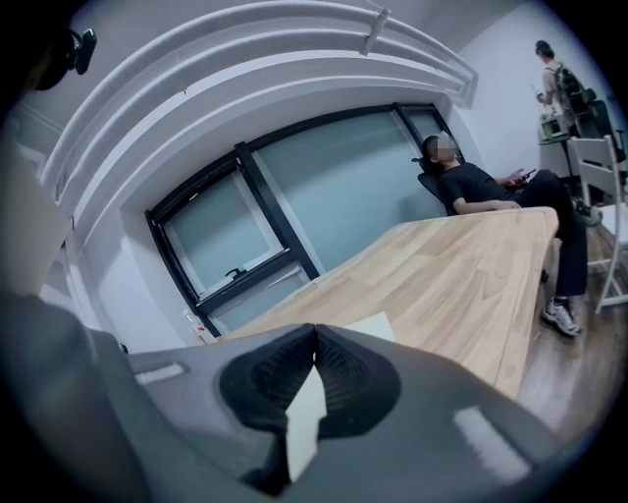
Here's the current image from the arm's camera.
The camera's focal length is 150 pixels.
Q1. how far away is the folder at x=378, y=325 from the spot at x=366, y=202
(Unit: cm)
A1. approximately 116.2 cm

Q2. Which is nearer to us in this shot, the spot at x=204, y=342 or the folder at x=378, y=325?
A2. the folder at x=378, y=325

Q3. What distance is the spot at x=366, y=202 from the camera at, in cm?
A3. approximately 119.3 cm

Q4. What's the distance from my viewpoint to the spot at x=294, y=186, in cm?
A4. approximately 108.1 cm

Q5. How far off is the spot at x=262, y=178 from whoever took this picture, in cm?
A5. approximately 93.1 cm

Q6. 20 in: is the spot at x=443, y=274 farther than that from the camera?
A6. no

